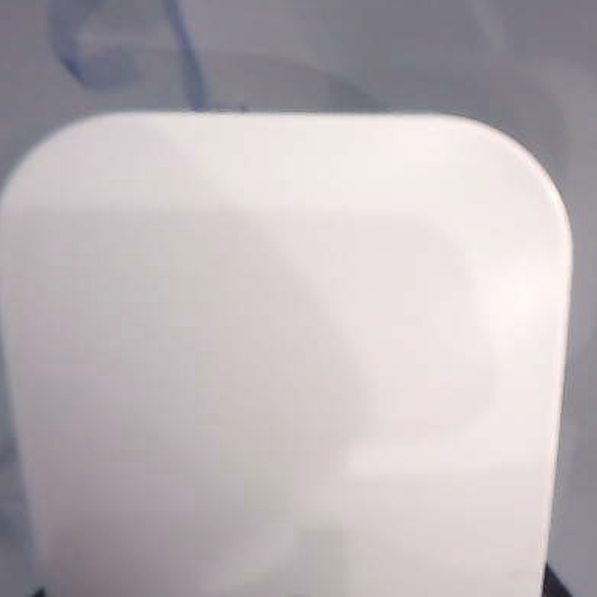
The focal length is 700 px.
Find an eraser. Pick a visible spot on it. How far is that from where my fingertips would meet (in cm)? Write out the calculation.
Where the fingertips would meet: pixel (310, 584), depth ≈ 9.6 cm
Eraser: pixel (283, 392), depth ≈ 8.3 cm
Forward = object depth − fingertip depth = 8.3 − 9.6 = -1.3 cm
Right of the fingertips ≈ -0.2 cm
Down from the fingertips ≈ -2.8 cm
Total distance = √(forward² + right² + down²) = √((-1.3)² + (-0.2)² + (-2.8)²) = 3.1 cm
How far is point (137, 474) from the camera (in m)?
0.08
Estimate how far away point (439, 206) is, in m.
0.08
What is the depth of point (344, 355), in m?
0.08
